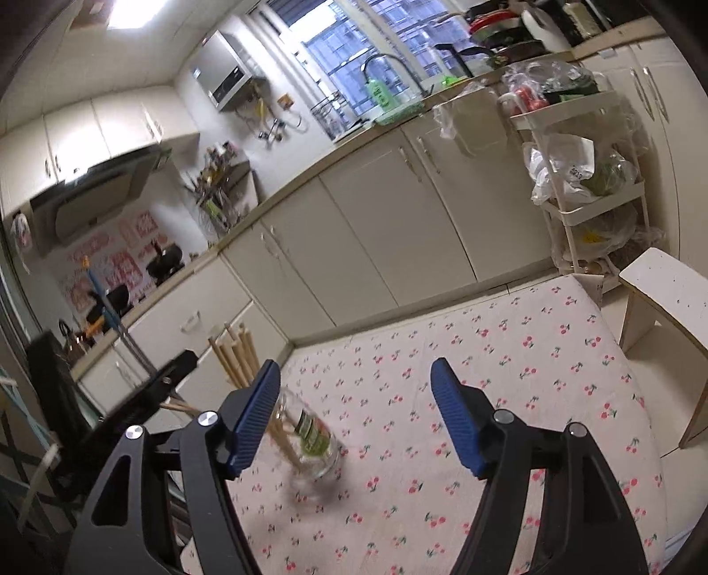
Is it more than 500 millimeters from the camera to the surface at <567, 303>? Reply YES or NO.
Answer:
NO
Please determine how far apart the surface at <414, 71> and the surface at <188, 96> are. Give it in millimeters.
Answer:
Approximately 1664 millimeters
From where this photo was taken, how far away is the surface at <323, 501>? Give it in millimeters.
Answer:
Approximately 231 millimeters
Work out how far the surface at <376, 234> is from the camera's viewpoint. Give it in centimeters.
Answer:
Approximately 106.5 centimeters
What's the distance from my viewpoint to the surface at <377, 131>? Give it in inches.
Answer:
Approximately 32.3 inches
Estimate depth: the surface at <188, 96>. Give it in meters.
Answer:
Approximately 1.356 meters
